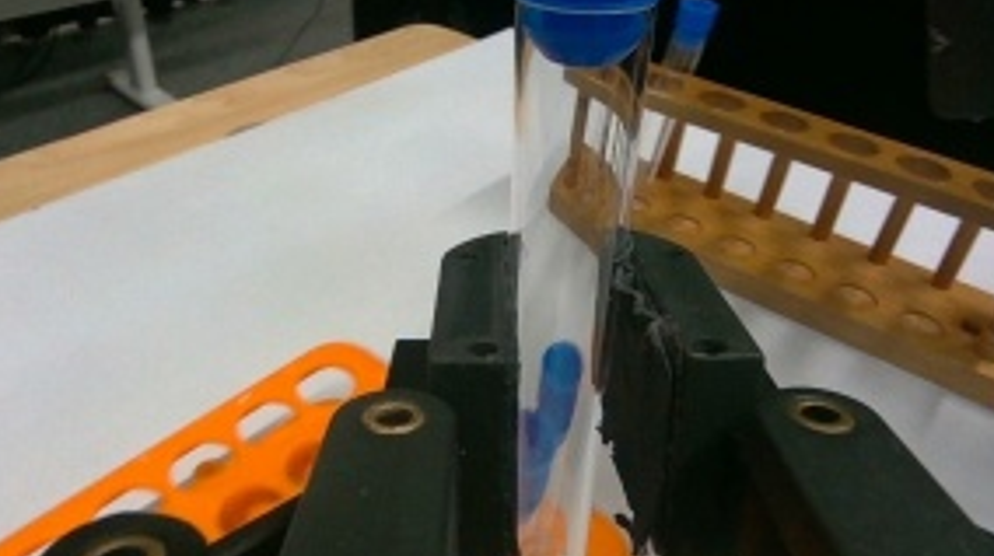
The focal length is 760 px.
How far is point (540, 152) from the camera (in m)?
0.073
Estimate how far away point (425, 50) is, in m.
0.642
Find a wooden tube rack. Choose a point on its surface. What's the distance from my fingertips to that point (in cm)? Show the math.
Where the fingertips would meet: at (554, 324), depth ≈ 11.4 cm
Wooden tube rack: at (946, 330), depth ≈ 34.4 cm
Ahead = object depth - fingertip depth = 34.4 - 11.4 = 23.0 cm
Right of the fingertips ≈ 19.8 cm
Down from the fingertips ≈ 1.8 cm
Straight-line distance = √(ahead² + right² + down²) = √(23.0² + 19.8² + 1.8²) = 30.4 cm
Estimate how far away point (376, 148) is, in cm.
46.4
